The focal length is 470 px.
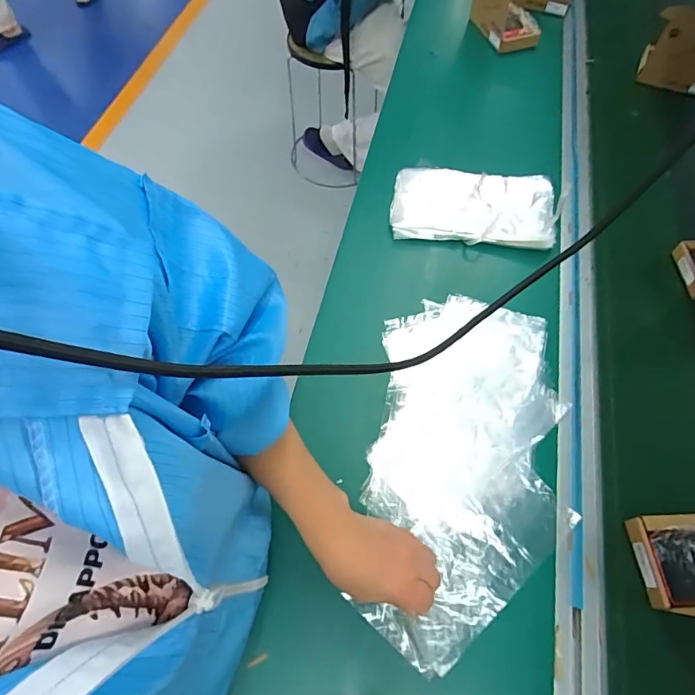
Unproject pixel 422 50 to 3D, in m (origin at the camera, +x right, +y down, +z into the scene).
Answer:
(0.146, -0.581, 0.919)

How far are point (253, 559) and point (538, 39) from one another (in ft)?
3.312

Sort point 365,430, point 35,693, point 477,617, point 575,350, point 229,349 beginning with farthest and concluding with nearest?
point 575,350 → point 365,430 → point 477,617 → point 229,349 → point 35,693

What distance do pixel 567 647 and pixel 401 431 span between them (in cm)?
24.9

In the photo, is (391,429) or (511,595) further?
(391,429)

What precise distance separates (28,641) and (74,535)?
0.033 metres

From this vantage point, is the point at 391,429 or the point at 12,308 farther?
the point at 391,429

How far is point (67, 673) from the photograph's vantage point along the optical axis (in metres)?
0.157

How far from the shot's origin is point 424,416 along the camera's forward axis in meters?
0.523

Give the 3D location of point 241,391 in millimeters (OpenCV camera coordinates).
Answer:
(-73, 31, 325)

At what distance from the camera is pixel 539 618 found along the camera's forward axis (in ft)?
1.441

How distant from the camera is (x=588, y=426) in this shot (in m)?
0.544

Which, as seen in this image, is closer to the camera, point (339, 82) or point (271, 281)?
point (271, 281)

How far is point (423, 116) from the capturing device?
0.876 meters

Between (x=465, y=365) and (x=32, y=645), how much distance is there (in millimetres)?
464

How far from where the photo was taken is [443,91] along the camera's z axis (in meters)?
0.900

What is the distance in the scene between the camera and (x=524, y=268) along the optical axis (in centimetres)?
63.0

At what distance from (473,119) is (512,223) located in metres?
0.336

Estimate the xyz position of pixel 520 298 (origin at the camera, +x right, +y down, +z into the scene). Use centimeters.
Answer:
(22.2, -6.3, 60.1)

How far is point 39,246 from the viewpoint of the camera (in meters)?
0.151

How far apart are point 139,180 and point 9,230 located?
0.126 m

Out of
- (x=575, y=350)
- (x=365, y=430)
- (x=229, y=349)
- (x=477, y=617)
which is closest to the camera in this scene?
(x=229, y=349)

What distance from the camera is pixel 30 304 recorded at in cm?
15.1
